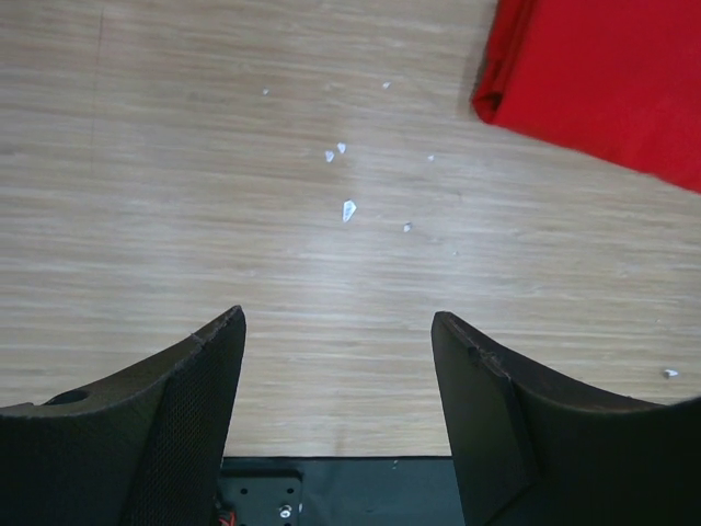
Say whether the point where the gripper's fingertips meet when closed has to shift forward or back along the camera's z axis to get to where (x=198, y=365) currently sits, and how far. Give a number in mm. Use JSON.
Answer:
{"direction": "back", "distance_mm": 50}

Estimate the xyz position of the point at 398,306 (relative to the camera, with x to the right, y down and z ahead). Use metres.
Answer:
(0.037, 0.033, 0.346)

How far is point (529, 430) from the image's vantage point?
0.074m

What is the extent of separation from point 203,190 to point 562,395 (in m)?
0.275

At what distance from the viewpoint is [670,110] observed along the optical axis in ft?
1.013

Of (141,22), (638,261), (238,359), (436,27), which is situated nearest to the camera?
(238,359)

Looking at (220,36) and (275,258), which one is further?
(275,258)

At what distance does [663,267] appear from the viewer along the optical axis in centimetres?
36.6

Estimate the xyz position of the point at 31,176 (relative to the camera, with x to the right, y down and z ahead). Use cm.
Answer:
(-21.3, -5.9, 28.3)

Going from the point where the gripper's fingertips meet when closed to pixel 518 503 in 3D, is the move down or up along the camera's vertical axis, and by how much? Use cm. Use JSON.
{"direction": "down", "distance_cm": 2.6}

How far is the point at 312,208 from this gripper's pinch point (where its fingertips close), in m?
0.176

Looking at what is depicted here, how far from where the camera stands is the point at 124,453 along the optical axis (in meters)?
0.065

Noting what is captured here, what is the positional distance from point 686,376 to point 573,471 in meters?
0.456

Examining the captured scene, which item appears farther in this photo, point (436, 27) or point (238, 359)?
point (436, 27)

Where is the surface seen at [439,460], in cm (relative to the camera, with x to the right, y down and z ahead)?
(8.2, 18.2, 40.0)

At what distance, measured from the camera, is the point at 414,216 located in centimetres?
32.4

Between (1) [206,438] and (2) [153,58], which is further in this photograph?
(2) [153,58]

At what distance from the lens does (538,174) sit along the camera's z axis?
32.6 centimetres

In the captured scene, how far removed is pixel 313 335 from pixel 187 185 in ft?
0.483

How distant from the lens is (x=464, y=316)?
35.6 cm

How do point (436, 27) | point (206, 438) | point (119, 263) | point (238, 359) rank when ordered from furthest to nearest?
point (119, 263) > point (436, 27) > point (238, 359) > point (206, 438)

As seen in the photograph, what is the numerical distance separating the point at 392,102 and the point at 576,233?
0.602 ft

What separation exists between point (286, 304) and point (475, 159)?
0.589ft

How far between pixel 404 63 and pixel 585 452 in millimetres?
284

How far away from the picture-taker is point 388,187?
31.5 cm

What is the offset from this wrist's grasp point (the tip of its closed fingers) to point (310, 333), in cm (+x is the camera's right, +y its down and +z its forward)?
(-2.9, 3.6, 19.5)

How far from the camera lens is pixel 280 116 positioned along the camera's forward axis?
0.955 ft
